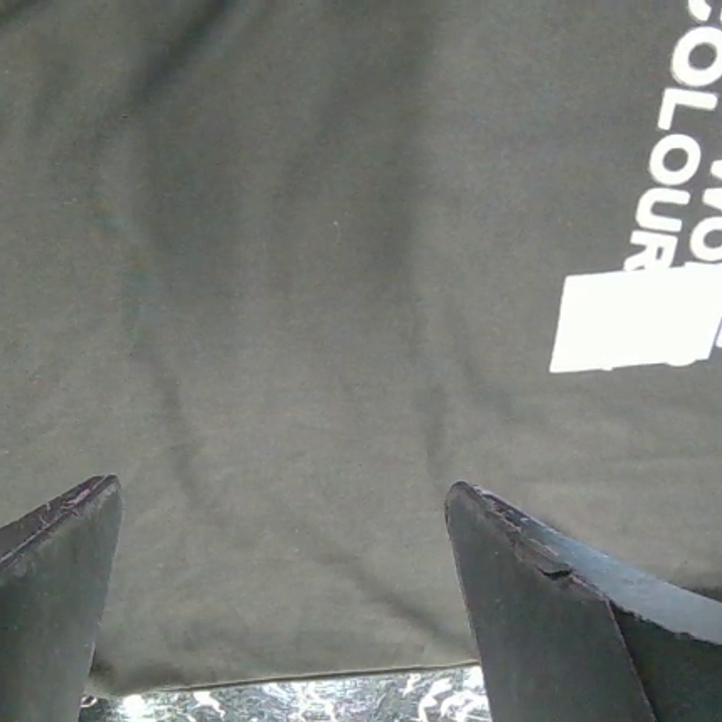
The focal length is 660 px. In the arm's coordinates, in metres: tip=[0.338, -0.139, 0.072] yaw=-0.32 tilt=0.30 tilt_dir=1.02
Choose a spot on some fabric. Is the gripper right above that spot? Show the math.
Fabric: pixel (297, 268)
Where the gripper would land: (273, 362)
Error right in the image ≈ 0.007 m
Error up in the image ≈ 0.031 m
Image right, in the arm's axes = (cos(yaw), sin(yaw)) = (cos(-0.32), sin(-0.32)) = (0.949, -0.315)
Image up, in the arm's axes = (-sin(yaw), cos(yaw)) = (0.315, 0.949)
Move = error right × image right + error up × image up = 0.007 × (0.949, -0.315) + 0.031 × (0.315, 0.949) = (0.016, 0.027) m
Target = tip + move = (0.338, -0.139) + (0.016, 0.027) = (0.354, -0.112) m
Distance to move = √(0.016² + 0.027²) = 0.031 m
Lined up (within 0.02 m)? 0.031 ≥ 0.02, so no
